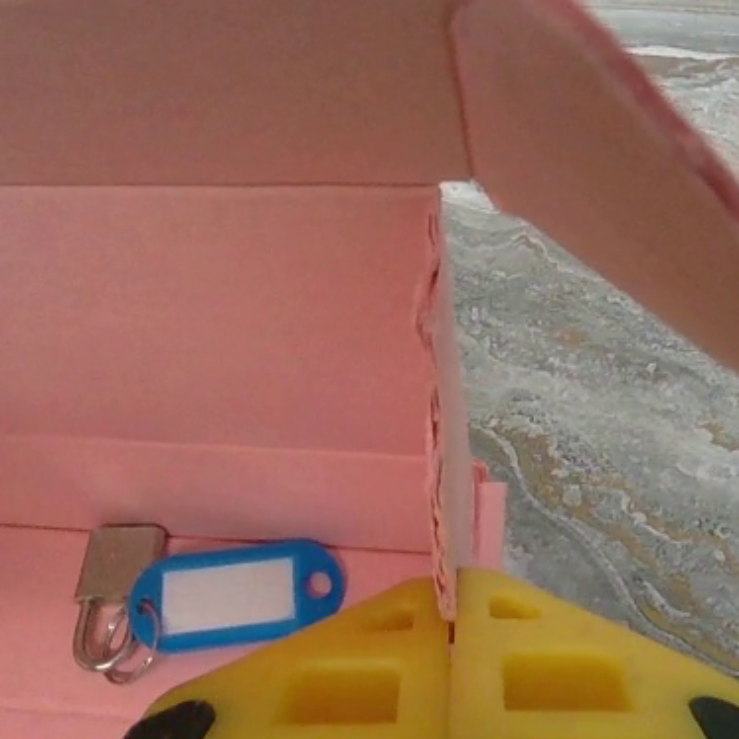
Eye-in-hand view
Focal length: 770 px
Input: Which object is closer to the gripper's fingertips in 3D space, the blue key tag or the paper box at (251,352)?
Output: paper box
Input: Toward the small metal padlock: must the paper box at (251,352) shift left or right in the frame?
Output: left
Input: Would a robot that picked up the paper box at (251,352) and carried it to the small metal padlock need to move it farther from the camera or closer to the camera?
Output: farther
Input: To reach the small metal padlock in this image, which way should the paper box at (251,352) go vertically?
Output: down
